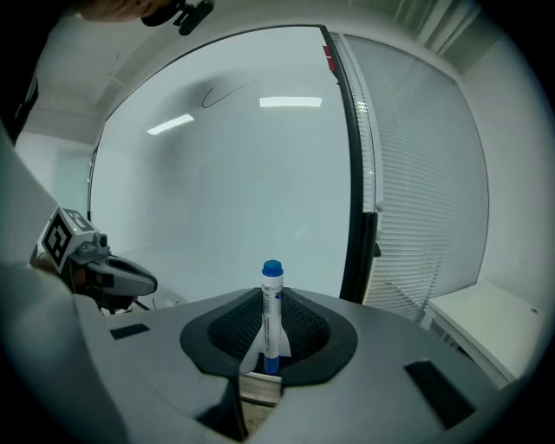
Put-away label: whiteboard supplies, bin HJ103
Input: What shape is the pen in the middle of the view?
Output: It is a slim, upright cylinder.
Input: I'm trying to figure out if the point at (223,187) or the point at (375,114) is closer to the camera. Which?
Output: point at (223,187)
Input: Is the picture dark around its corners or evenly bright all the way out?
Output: Dark around the corners
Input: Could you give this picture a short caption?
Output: Marker held upright before a whiteboard
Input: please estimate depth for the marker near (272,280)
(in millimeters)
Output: 98
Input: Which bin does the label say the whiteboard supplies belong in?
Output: HJ103
